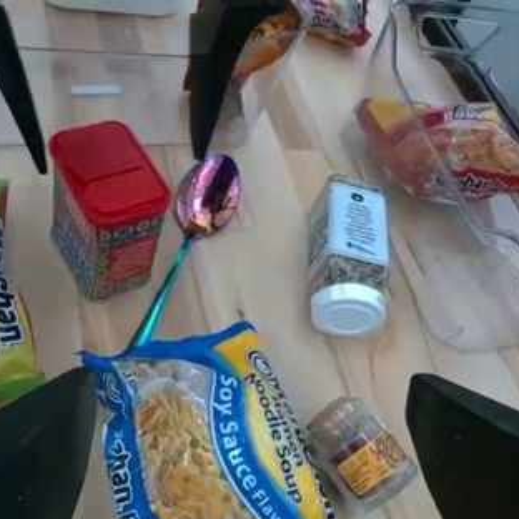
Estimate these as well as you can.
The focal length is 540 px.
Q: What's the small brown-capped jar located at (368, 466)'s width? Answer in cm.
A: about 3.8 cm
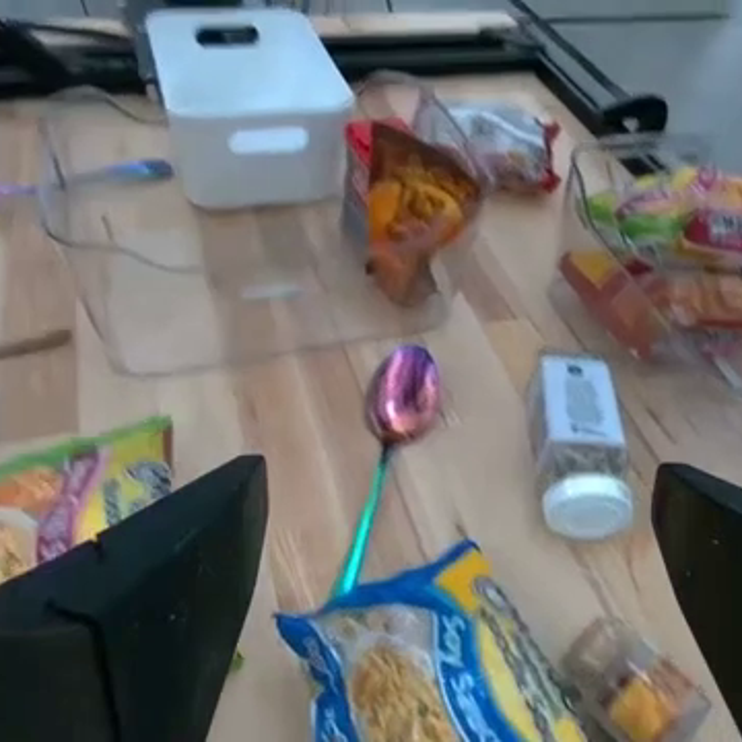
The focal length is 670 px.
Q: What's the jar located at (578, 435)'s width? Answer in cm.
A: about 4.8 cm
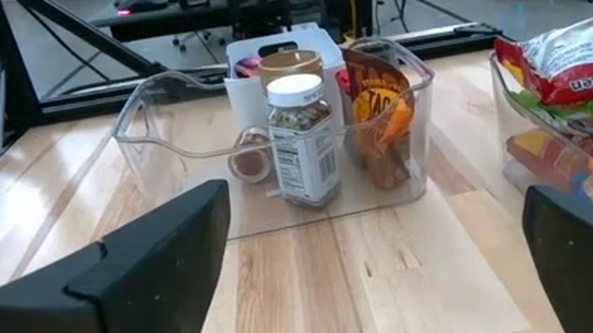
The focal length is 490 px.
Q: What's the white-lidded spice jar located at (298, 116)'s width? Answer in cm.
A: about 4.6 cm
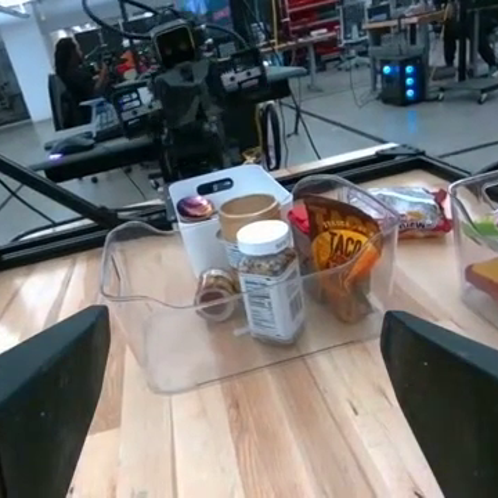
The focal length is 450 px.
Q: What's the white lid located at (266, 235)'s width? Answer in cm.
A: about 4.4 cm
